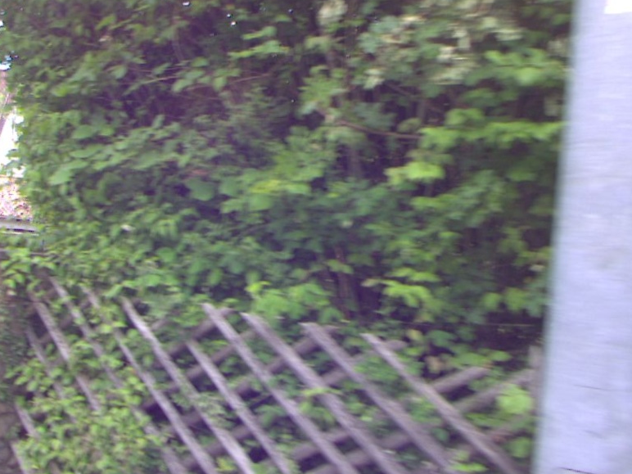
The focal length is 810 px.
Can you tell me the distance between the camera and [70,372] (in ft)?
11.2

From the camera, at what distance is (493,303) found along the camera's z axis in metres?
2.74

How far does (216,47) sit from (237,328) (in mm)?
1056

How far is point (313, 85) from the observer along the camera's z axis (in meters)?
3.17

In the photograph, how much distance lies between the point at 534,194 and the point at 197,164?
1245mm

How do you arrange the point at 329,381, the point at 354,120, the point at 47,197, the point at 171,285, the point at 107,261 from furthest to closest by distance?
the point at 47,197 → the point at 107,261 → the point at 171,285 → the point at 354,120 → the point at 329,381

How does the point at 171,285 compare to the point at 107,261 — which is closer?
the point at 171,285

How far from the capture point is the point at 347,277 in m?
2.92

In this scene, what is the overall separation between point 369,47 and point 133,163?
1.12 m

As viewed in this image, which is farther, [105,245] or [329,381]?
[105,245]

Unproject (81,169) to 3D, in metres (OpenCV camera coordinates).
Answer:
(-0.95, -0.26, 3.20)

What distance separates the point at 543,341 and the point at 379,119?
116 centimetres

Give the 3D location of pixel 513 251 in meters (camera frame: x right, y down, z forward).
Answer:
(0.67, 0.05, 2.88)

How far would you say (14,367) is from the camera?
338 cm

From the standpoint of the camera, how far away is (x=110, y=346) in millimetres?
3141

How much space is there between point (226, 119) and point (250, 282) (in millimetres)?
845

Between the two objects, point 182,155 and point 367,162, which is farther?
point 182,155

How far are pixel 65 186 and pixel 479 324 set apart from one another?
5.54 feet

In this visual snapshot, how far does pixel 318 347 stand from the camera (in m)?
2.62

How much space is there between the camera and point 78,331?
3264 mm

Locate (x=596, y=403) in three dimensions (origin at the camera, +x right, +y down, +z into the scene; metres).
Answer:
(0.64, 0.37, 1.95)

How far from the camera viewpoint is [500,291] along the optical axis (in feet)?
8.95

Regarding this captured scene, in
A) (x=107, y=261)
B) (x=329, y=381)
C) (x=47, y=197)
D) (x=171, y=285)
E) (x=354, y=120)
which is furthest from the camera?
(x=47, y=197)
